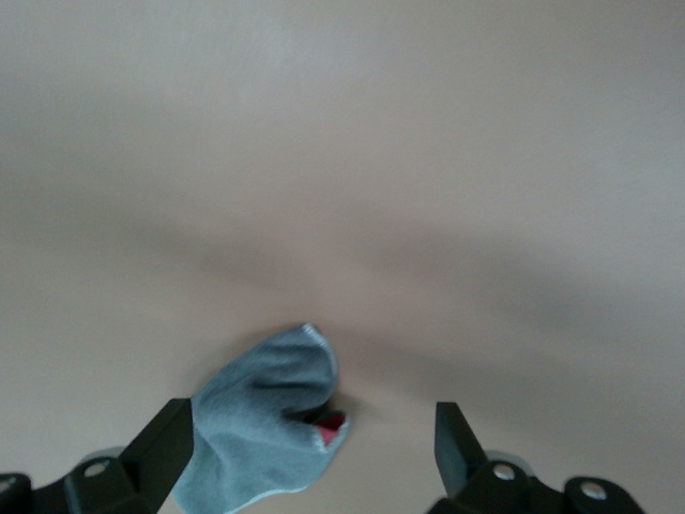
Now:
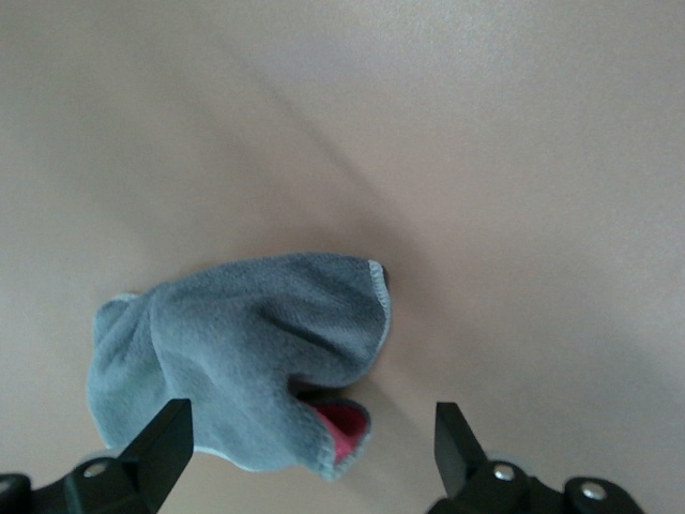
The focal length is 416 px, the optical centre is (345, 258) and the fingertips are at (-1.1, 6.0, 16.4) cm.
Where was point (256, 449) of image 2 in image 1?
[295, 473]
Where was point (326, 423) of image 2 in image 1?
[315, 426]
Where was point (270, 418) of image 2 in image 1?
[279, 435]
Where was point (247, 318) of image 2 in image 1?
[248, 391]
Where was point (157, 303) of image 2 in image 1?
[194, 409]
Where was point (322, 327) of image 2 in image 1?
[292, 376]
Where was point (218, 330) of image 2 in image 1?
[235, 405]
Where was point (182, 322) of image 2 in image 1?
[214, 412]
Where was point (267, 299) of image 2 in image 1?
[254, 376]
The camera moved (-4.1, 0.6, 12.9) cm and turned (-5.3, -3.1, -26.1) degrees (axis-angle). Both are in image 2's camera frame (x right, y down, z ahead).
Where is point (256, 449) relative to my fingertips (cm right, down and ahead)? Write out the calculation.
In image 1: (295, 473)
Lens distortion: small
Corrected for the turn = (295, 473) rotated by (5.3, 3.1, 26.1) degrees = (242, 389)
Disparity in y = 389 - 449 = -60 px
Pixels from centre = 389 - 258 = 131 px
Depth = (focal length * move down - pixels from centre * move ahead) / disparity = (416 * 0.6 - 131 * 12.9) / (-60) = (249.6 - 1689.9) / (-60) = -1440.3 / (-60) = 24.0 cm
Right of the camera = (x - centre x) * depth / focal length = (256 - 345) * 24.0 / 416 = -5.1 cm
Down from the camera = (y - centre y) * depth / focal length = (449 - 258) * 24.0 / 416 = 11.0 cm
From the fingertips = (right, down, depth) - fingertips = (-5.1, 11.0, 24.0) - (-1.1, 6.0, 16.4) = (-4.0, 5.0, 7.6) cm
Would closing now pinch that exact spot? no
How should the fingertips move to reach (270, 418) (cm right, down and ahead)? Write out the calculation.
In image 1: (279, 435)
Lens distortion: small
Corrected for the turn = (279, 435) rotated by (5.3, 3.1, 26.1) degrees = (243, 351)
Disparity in y = 351 - 418 = -67 px
Pixels from centre = 351 - 258 = 93 px
Depth = (focal length * move down - pixels from centre * move ahead) / disparity = (416 * 0.6 - 93 * 12.9) / (-67) = (249.6 - 1199.7) / (-67) = -950.1 / (-67) = 14.2 cm
Right of the camera = (x - centre x) * depth / focal length = (270 - 345) * 14.2 / 416 = -2.6 cm
Down from the camera = (y - centre y) * depth / focal length = (418 - 258) * 14.2 / 416 = 5.5 cm
From the fingertips = (right, down, depth) - fingertips = (-2.6, 5.5, 14.2) - (-1.1, 6.0, 16.4) = (-1.5, -0.5, -2.2) cm
Would closing now pinch that exact spot? yes
